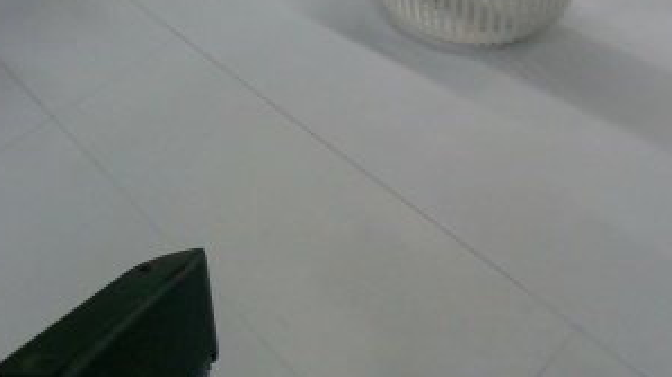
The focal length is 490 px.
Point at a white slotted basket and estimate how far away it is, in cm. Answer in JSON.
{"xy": [465, 7], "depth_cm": 26.3}
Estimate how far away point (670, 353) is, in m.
0.194
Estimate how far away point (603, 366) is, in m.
0.193
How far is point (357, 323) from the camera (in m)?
0.211
